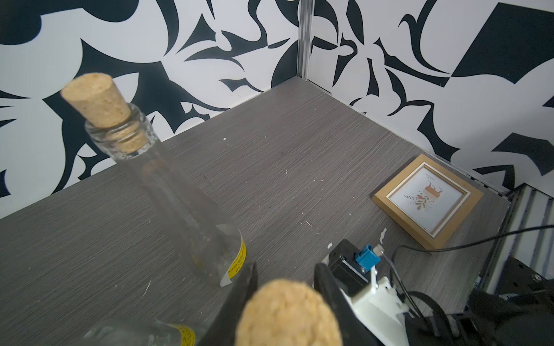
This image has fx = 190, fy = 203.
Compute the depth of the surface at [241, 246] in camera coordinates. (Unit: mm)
The distance from the camera to the surface at [241, 246] is 267 mm.
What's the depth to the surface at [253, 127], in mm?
The camera is separated from the surface at [253, 127] by 589 mm.
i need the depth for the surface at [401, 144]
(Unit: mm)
The scene depth at the surface at [401, 144] is 544 mm.
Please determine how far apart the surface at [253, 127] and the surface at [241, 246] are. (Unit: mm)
distance from the surface at [253, 127] to the surface at [241, 246] is roughly 387 mm
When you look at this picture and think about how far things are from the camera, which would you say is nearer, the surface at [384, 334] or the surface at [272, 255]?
Between the surface at [384, 334] and the surface at [272, 255], the one more in the foreground is the surface at [384, 334].
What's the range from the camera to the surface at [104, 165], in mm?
In this image, the depth of the surface at [104, 165] is roughly 509 mm.
